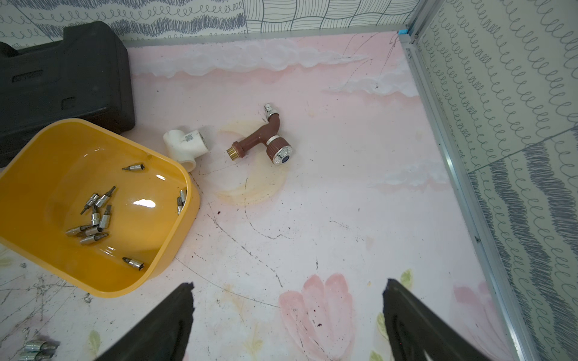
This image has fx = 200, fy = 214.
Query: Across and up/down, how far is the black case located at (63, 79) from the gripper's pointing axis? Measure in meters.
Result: Left 0.35 meters, up 0.07 meters.
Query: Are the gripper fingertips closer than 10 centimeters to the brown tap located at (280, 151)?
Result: Nope.
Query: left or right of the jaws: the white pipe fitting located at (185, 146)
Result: Left.
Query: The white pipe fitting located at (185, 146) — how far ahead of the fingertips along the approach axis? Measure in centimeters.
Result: Approx. 24 centimeters.
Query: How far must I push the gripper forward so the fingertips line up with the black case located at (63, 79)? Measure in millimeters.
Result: Approx. 275 millimeters.
